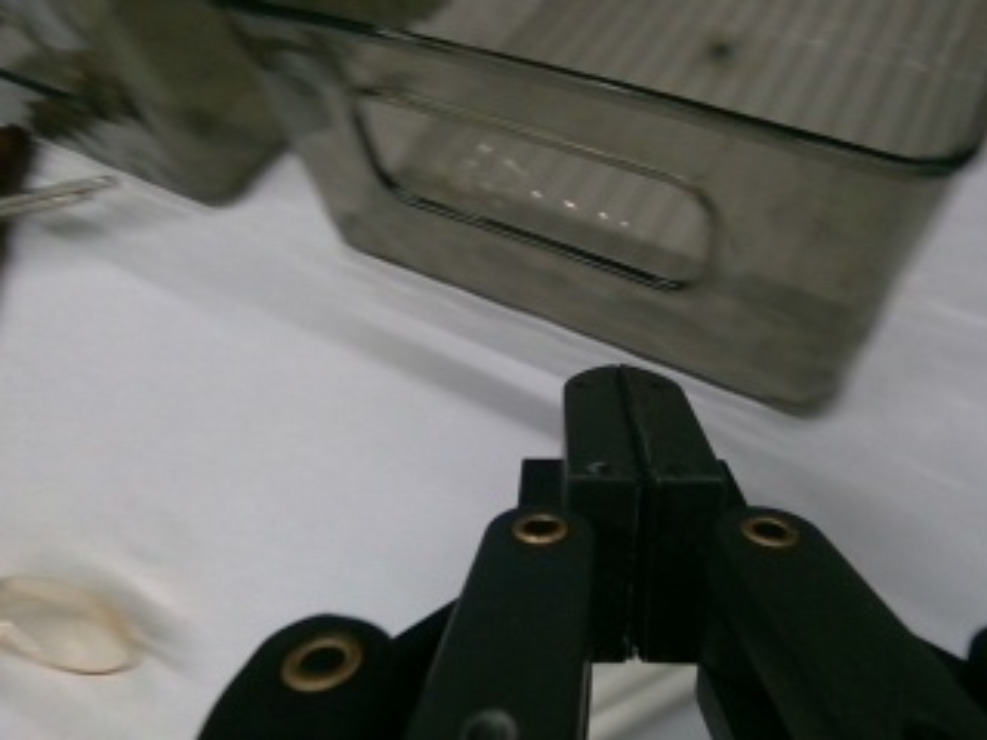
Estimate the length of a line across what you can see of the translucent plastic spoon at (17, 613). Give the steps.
Actual size ≈ 1.6 cm
Edges: (12, 652), (22, 579)
Size in the image = sqrt((22 - 12)^2 + (652 - 579)^2) = 74 px
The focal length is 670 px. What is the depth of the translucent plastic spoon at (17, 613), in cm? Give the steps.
Depth = focal length * actual size / size in the image = 670 * 1.6 / 74 = 14.5 cm
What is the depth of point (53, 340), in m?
0.195
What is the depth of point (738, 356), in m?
0.151
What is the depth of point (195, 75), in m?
0.190
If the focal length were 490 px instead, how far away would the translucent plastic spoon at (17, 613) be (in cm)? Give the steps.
Depth = focal length * actual size / size in the image = 490 * 1.6 / 74 = 10.6 cm
